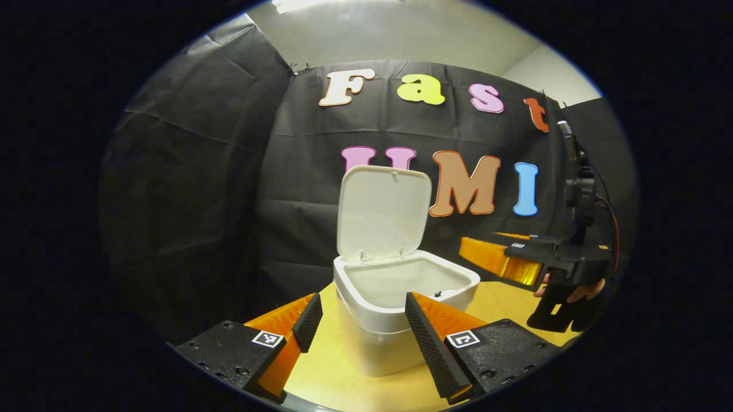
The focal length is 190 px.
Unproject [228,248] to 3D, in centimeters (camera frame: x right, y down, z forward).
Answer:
(-58.8, 19.8, 59.1)

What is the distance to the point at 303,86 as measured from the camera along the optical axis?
77.9 cm

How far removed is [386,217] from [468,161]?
554 millimetres

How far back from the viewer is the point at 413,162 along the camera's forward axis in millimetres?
704

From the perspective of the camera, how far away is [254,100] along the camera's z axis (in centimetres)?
57.7

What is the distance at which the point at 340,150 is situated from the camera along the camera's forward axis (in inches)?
30.24

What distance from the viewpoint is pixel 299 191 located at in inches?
32.12

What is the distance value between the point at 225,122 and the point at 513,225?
51.73 inches

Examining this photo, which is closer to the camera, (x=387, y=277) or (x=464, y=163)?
(x=387, y=277)

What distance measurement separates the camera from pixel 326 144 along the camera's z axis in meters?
0.780

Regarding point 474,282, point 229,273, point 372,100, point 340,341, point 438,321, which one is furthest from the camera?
point 372,100

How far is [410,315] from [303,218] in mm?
786

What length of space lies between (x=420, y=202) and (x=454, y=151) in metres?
0.471

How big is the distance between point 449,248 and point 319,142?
2.654 feet

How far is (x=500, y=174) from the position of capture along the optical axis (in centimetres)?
61.9

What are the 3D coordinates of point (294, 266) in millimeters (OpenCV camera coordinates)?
(-373, 347, 849)

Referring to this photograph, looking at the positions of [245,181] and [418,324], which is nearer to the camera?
[418,324]

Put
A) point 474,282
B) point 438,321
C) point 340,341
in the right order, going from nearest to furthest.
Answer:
point 438,321 → point 474,282 → point 340,341

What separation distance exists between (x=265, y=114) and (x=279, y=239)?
28.71 inches

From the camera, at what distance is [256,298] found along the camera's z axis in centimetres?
73.8

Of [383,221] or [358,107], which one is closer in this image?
[383,221]

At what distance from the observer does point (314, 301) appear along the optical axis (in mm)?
122

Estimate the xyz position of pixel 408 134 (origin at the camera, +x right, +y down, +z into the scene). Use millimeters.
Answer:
(177, -355, 699)
